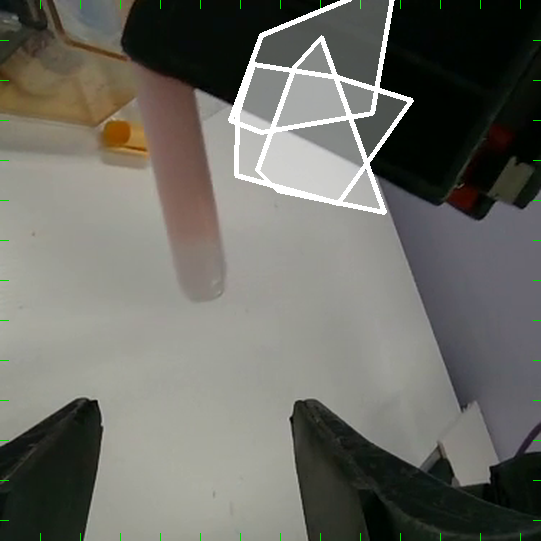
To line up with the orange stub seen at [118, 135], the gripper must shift left.
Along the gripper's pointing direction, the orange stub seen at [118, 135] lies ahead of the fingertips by 23.0 cm.
